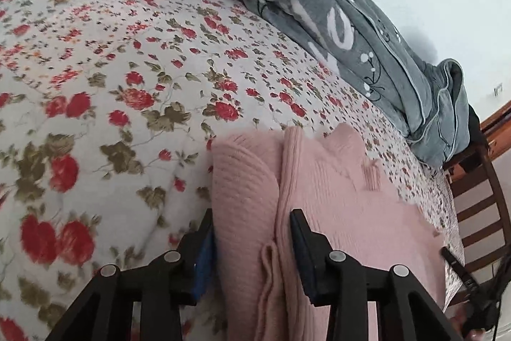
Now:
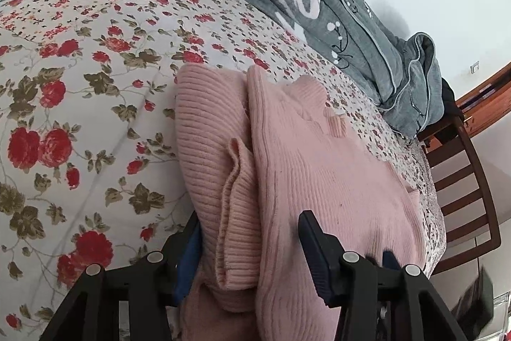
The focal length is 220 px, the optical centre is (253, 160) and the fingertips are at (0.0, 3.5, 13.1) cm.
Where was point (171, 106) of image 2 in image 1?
[204, 184]
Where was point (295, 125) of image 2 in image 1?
[330, 185]
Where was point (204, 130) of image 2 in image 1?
[243, 227]
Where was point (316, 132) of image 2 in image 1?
[351, 188]
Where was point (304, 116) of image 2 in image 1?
[342, 173]
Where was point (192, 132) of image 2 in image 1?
[231, 228]
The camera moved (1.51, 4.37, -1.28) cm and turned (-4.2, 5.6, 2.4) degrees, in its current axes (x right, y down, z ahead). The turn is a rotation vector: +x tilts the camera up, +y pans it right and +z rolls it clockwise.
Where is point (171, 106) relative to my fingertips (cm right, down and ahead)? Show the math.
In image 1: (204, 184)
Lens distortion: small
Corrected for the turn = (204, 184) rotated by (4.2, -5.6, -2.4) degrees = (182, 171)
Parallax in y = 171 - 106 = 65 px
Pixels from centre = 171 - 160 = 11 px
Depth = (focal length * move down - pixels from centre * move ahead) / parallax = (220 * 4.37 - 11 * (-1.28)) / 65 = (961.4 - (-14.08)) / 65 = 975.48 / 65 = 15.0 cm
Right of the camera: about -6.0 cm
Down from the camera: about -3.9 cm
Offset = (right, down, depth) - fingertips = (-6.0, -3.9, 15.0) - (0.0, 3.5, 13.1) = (-6.0, -7.4, 1.9) cm
Would closing now pinch that exact spot? no
